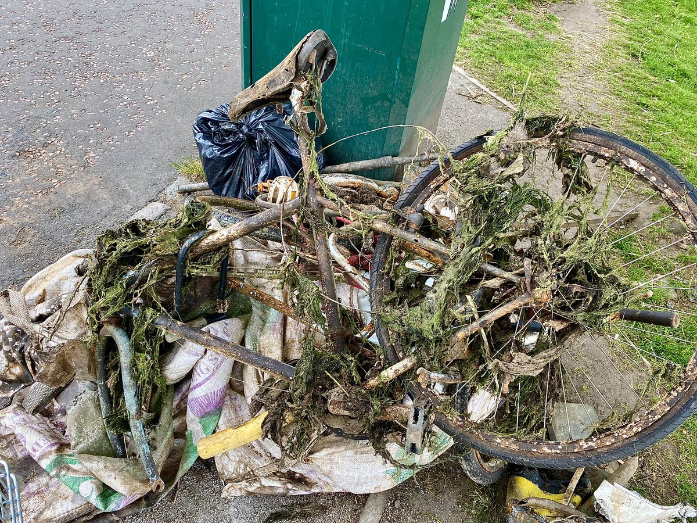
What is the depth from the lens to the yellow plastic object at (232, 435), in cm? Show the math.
Opposite edges: (196, 445), (267, 415)
True size across the view ≈ 32.1 cm
Size in the image = sqrt((267 - 196)^2 + (445 - 415)^2) = 77 px
Focal length ≈ 490 px
Depth = focal length * true size / size in the image = 490 * 32.1 / 77 = 204.3 cm
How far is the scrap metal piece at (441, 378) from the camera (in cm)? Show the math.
Opposite edges: (417, 380), (459, 375)
True size across the view ≈ 16.8 cm
Size in the image = sqrt((459 - 417)^2 + (380 - 375)^2) = 42 px
Depth = focal length * true size / size in the image = 490 * 16.8 / 42 = 196.0 cm
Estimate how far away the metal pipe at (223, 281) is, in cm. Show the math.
Opposite edges: (224, 257), (221, 314)
True size across the view ≈ 26.1 cm
Size in the image = sqrt((224 - 221)^2 + (314 - 257)^2) = 57 px
Depth = focal length * true size / size in the image = 490 * 26.1 / 57 = 224.4 cm
